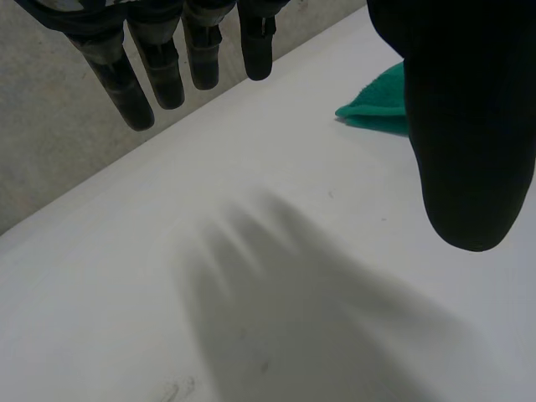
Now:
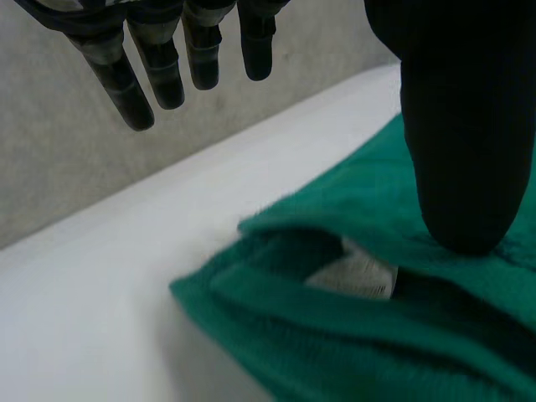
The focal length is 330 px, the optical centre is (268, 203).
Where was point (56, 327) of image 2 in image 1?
[231, 169]
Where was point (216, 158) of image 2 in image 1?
[308, 55]
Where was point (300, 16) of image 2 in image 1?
out of view
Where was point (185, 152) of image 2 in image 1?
[275, 55]
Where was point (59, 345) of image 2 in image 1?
[239, 176]
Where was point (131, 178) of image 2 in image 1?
[233, 80]
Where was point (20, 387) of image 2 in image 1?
[227, 195]
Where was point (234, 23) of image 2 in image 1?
out of view
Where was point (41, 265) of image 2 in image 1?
[191, 143]
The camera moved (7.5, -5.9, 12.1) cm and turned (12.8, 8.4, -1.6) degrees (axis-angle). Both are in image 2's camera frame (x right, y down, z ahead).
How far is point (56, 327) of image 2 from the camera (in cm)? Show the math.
In image 1: (231, 169)
Lens distortion: small
With the camera's turn undone = (231, 169) rotated by (-12.8, -8.4, 1.6) degrees = (180, 241)
Disparity in x = 180 - 56 = 124 px
Pixels from centre = 180 - 268 = -88 px
Depth = (focal length · move right - pixels from centre · move ahead) / disparity = (330 · 7.5 - (-88) · 12.1) / 124 = (2475 - (-1064.8)) / 124 = 3539.8 / 124 = 28.5 cm
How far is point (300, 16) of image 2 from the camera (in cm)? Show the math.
In image 1: out of view, so can't triangulate
Estimated depth ≈ 73.8 cm
